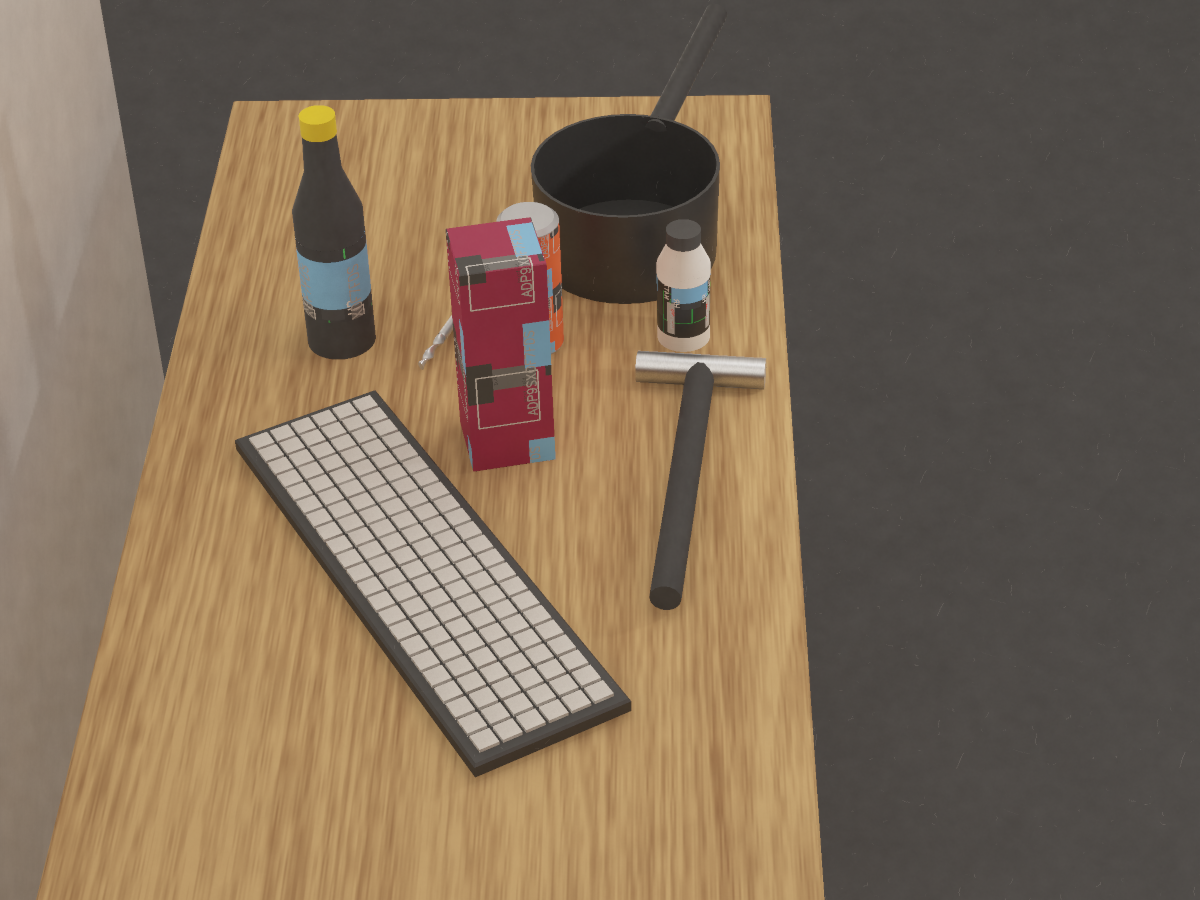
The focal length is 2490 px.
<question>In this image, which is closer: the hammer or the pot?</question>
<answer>hammer</answer>
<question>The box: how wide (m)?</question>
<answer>0.07</answer>
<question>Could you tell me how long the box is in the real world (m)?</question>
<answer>0.21</answer>
